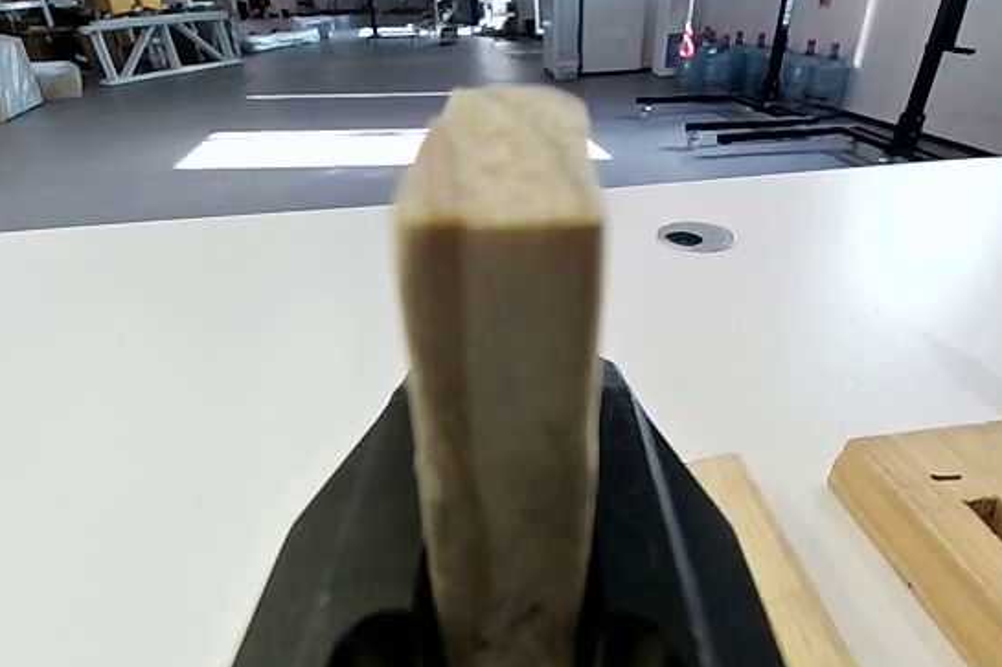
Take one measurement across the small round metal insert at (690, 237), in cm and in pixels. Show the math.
Real size ~ 5.7 cm
Edges: (659, 237), (732, 237)
Size in pixels = 732 - 659 = 73 px
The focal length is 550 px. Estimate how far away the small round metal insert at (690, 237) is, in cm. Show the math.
Distance = focal length * real size / size in pixels = 550 * 5.7 / 73 = 42.9 cm
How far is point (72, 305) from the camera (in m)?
0.360
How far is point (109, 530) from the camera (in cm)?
21.2
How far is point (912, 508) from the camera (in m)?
0.181
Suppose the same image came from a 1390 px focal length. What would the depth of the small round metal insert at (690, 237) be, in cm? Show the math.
Distance = focal length * real size / size in pixels = 1390 * 5.7 / 73 = 108.5 cm
